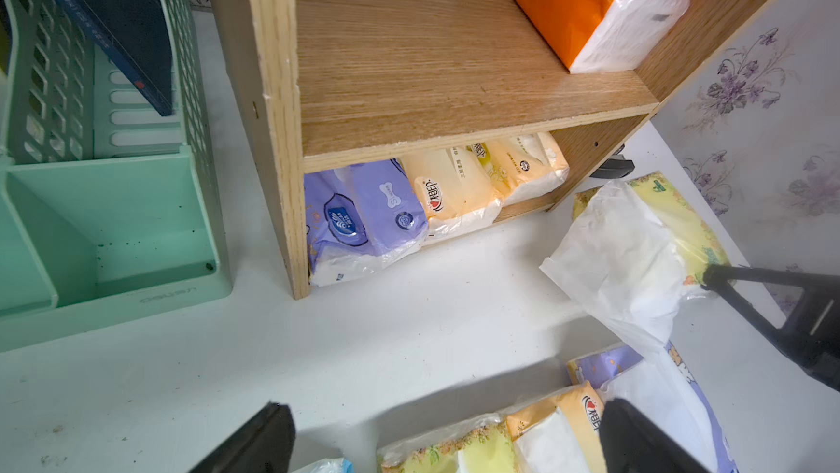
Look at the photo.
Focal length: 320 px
If the gripper were to line up with the purple pack at <597, 367>, would it shift left or right?
(A) right
(B) left
A
The purple pack at <597, 367>: still ahead of the fingertips after they advance 34 centimetres in the direction they face?
(A) Yes
(B) No
B
